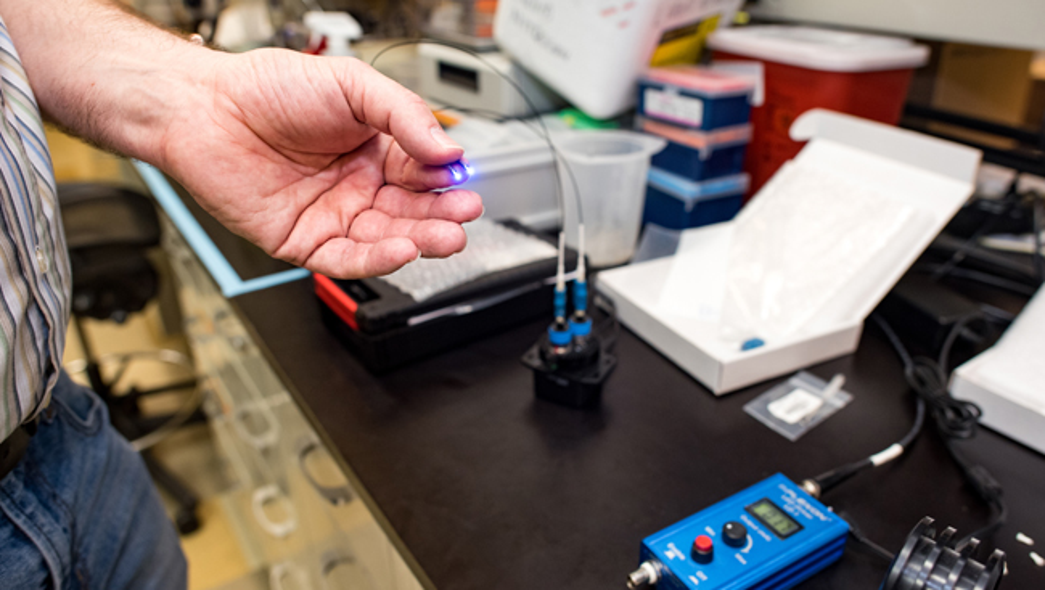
check: width of the plastic beaker < 41 millimetres? Yes or no? -> No.
how far is the white container lid located at (x=820, y=49) from the plastic beaker located at (x=605, y=190) in real life -> It comes to 303 millimetres.
